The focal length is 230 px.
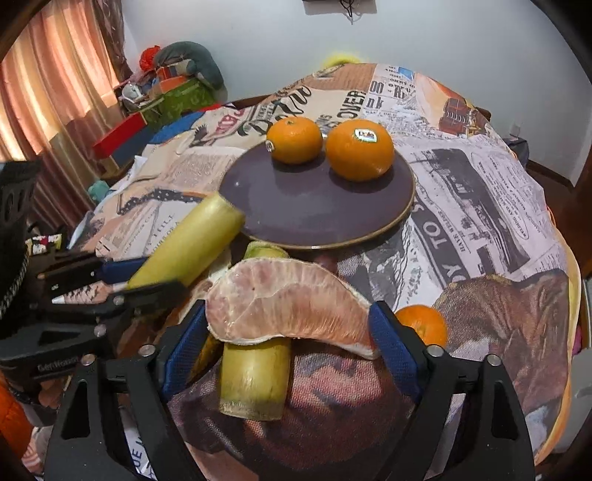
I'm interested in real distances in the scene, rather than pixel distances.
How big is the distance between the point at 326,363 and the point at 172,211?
216mm

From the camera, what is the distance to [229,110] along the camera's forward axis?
878 millimetres

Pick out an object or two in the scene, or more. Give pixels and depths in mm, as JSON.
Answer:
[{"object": "dark purple plate", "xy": [296, 207], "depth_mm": 208}, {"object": "newspaper-print cloth", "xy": [481, 207], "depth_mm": 169}, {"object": "pink pomelo segment", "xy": [289, 303], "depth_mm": 108}]

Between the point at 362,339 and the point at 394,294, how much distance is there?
4.5 cm

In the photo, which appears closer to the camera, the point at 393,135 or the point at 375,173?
the point at 375,173

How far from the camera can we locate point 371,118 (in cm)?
36.1

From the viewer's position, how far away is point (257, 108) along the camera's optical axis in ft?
1.350

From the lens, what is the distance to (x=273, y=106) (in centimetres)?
41.8

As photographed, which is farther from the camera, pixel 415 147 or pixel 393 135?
pixel 393 135

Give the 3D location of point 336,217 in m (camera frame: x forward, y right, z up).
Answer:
(0.190, 0.040, 0.024)

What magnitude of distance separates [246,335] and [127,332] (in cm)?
13.0

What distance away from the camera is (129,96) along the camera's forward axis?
1.171 m

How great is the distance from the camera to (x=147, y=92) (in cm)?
114.7

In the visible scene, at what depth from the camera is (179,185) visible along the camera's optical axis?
26.7cm

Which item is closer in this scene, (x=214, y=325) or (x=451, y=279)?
(x=214, y=325)

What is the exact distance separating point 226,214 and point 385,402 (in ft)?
0.497

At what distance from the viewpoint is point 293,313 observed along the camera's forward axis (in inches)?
4.22

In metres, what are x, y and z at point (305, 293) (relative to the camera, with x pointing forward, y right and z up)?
(0.111, 0.008, -0.024)
